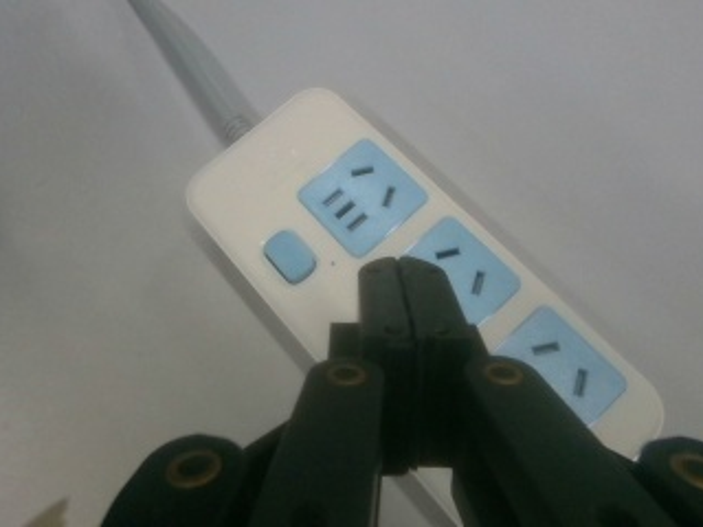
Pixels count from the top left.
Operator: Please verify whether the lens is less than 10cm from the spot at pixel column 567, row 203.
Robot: Nope.
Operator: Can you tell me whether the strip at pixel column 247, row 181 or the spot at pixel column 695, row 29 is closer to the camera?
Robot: The strip at pixel column 247, row 181.
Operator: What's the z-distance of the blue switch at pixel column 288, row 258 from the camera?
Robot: 16.1cm.
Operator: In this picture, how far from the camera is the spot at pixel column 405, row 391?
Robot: 7.7cm.
